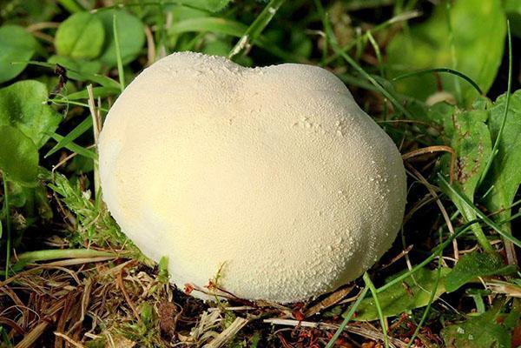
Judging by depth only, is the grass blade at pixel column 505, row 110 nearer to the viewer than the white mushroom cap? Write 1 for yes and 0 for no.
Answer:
0
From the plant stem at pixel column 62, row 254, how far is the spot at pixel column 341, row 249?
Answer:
0.064m
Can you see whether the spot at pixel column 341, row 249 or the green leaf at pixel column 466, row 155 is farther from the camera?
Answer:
the green leaf at pixel column 466, row 155
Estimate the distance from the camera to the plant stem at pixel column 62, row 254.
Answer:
0.203m
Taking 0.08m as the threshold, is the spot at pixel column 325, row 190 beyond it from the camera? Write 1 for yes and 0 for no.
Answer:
1
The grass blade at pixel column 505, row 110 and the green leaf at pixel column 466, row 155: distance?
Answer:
0.014m
